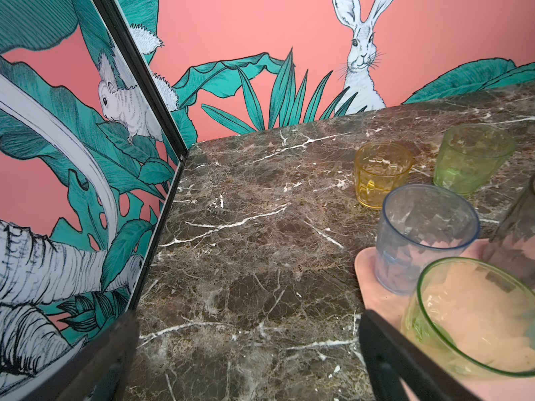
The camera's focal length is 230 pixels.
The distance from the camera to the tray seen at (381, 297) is 321 mm.
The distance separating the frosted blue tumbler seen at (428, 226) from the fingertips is 283 mm.
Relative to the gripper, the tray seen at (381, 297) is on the right.
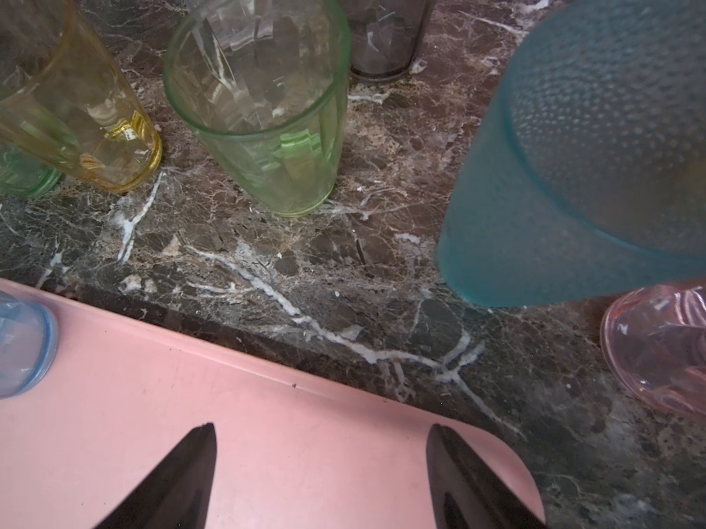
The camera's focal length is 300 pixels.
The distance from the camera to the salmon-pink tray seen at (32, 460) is 184 mm.
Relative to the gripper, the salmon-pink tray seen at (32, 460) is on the left.
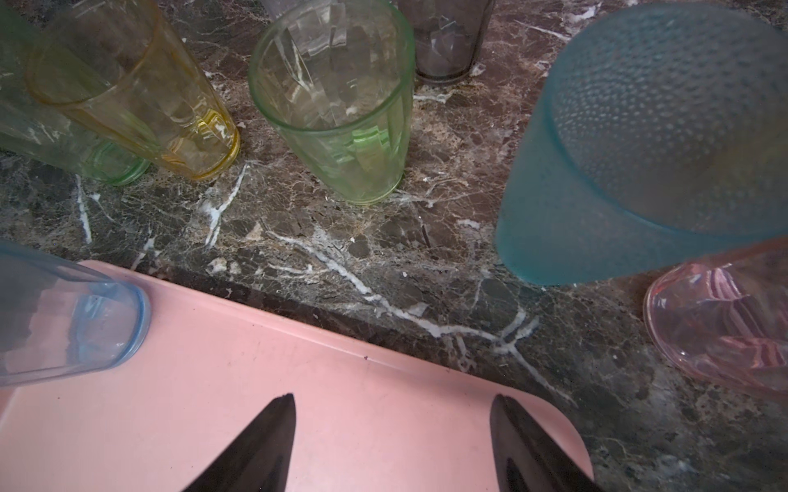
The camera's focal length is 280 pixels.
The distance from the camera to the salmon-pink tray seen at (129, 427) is 186 mm.
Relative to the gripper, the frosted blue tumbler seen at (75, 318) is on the left.
